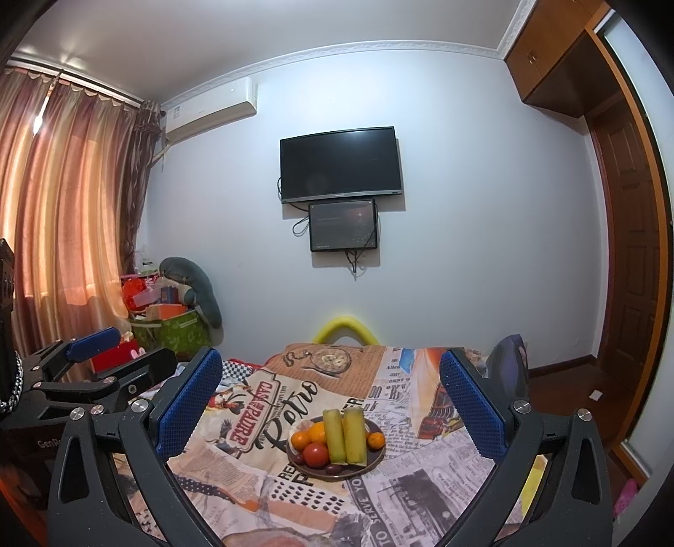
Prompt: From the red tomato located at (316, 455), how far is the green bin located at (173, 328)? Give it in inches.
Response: 55.9 inches

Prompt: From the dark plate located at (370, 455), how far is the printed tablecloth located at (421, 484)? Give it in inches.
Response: 4.7 inches

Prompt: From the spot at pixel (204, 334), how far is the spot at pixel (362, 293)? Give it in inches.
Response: 45.4 inches

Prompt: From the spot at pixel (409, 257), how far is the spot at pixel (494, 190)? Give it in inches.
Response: 28.8 inches

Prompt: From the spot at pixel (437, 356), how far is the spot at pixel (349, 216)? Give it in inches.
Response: 38.0 inches

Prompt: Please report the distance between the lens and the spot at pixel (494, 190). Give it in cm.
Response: 134.4 centimetres

